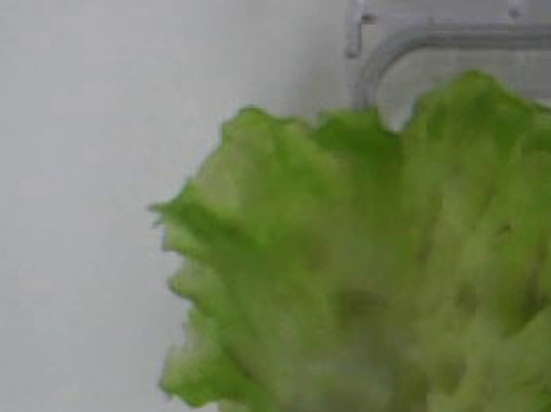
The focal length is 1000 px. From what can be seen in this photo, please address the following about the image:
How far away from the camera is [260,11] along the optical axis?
171 millimetres

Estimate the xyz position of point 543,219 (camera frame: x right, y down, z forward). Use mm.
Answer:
(37, 2, 137)

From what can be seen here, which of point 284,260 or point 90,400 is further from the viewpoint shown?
point 90,400

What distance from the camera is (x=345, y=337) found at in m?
0.112

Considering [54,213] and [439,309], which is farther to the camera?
[54,213]

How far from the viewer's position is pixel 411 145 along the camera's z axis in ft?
0.385

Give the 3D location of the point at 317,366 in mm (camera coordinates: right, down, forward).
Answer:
(5, 18, 111)

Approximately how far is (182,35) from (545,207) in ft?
0.230

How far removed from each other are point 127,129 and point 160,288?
1.10 inches

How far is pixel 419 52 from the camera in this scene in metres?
0.169

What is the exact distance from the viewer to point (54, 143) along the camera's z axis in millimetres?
176

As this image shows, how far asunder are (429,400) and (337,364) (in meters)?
0.016

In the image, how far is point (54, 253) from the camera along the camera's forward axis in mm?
177

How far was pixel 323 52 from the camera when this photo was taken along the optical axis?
171mm

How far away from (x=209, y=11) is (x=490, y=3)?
0.155ft

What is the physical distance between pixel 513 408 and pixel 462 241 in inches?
1.10

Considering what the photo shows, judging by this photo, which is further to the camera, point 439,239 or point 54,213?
point 54,213

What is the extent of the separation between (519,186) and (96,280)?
0.079m

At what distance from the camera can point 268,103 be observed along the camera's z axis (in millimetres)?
172

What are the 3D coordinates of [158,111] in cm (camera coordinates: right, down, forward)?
(-2.0, -1.6, 17.4)

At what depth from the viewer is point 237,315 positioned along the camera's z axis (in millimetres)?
107
